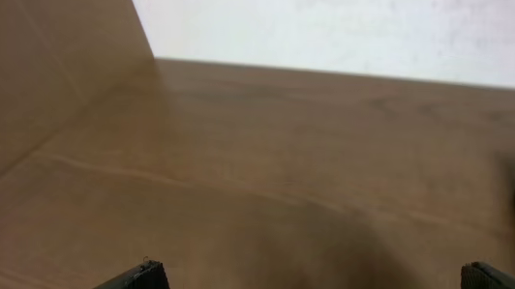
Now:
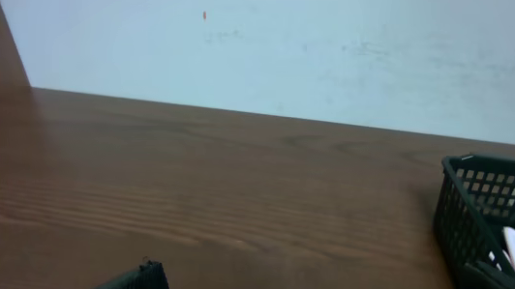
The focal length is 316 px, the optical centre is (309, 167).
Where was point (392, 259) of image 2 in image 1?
[469, 227]
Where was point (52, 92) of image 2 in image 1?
[169, 61]
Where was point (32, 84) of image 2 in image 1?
[155, 55]
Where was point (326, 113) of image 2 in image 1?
[412, 70]
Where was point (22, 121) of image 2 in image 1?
[155, 93]
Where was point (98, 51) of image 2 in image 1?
[201, 23]
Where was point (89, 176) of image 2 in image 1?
[212, 144]
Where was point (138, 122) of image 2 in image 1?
[240, 88]
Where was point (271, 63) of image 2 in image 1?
[357, 23]
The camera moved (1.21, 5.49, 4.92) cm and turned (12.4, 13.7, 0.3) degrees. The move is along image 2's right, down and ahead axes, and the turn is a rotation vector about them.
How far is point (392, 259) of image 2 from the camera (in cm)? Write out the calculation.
Same point in image 1: (469, 227)
Lens distortion: small
With the camera's turn undone = (469, 227) rotated by (-12.4, -13.7, -0.3) degrees = (390, 293)
Disparity in y = 293 - 259 = 34 px
Pixels from centre = 293 - 167 = 126 px
Depth = (focal length * move down - pixels from centre * move ahead) / disparity = (316 * 5.49 - 126 * 4.92) / 34 = (1734.84 - 619.92) / 34 = 1114.92 / 34 = 32.8 cm
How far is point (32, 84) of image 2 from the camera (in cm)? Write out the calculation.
Same point in image 1: (155, 55)
Lens distortion: small
With the camera's turn undone = (155, 55) rotated by (-12.4, -13.7, -0.3) degrees = (59, 117)
Disparity in y = 117 - 84 = 33 px
Pixels from centre = 117 - 167 = -50 px
Depth = (focal length * move down - pixels from centre * move ahead) / disparity = (316 * 5.49 - (-50) * 4.92) / 33 = (1734.84 - (-246)) / 33 = 1980.84 / 33 = 60.0 cm
